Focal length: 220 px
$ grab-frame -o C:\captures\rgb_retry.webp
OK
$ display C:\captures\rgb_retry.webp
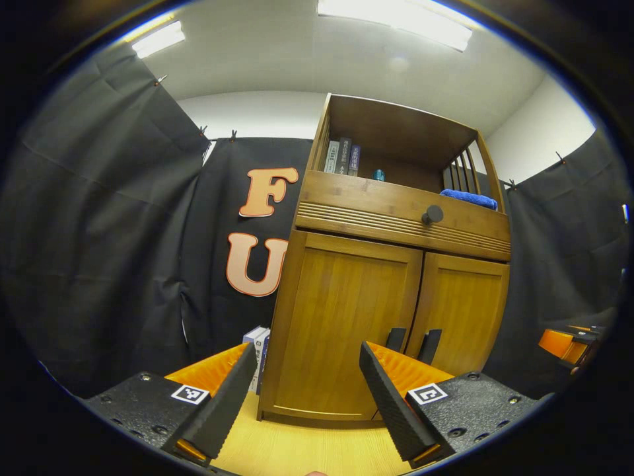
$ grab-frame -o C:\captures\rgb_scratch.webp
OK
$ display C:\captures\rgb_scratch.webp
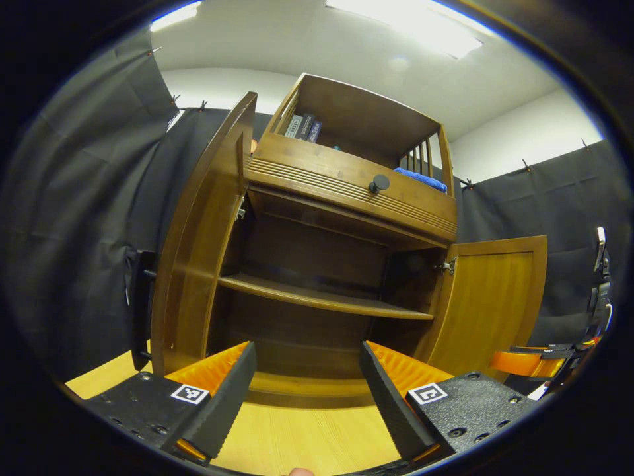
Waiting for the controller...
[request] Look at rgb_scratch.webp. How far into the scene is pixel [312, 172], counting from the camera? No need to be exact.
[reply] Along the camera's viewing axis, pixel [312, 172] is 402 millimetres out.
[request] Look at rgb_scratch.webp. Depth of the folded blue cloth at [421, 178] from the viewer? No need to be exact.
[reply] The distance from the camera to the folded blue cloth at [421, 178] is 486 millimetres.
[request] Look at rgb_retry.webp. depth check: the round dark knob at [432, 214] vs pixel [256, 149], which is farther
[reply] Out of the round dark knob at [432, 214] and pixel [256, 149], the one further from the camera is pixel [256, 149].
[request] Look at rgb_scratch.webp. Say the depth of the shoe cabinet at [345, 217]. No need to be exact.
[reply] Measured from the camera, the shoe cabinet at [345, 217] is 451 millimetres away.
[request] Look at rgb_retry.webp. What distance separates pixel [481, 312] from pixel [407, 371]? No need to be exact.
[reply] Measured in 3D, the distance from pixel [481, 312] to pixel [407, 371] is 489 millimetres.
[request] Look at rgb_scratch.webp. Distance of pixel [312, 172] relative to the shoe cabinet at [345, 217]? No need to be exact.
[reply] The distance from the shoe cabinet at [345, 217] to pixel [312, 172] is 130 millimetres.
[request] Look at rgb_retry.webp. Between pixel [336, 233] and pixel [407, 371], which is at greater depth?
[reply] Of pixel [336, 233] and pixel [407, 371], the camera is farther from pixel [336, 233].
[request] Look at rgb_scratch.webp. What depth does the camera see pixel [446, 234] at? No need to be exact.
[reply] The estimated depth of pixel [446, 234] from the camera is 468 millimetres.
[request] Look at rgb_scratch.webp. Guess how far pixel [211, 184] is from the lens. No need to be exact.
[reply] The photo places pixel [211, 184] at a depth of 152 millimetres.
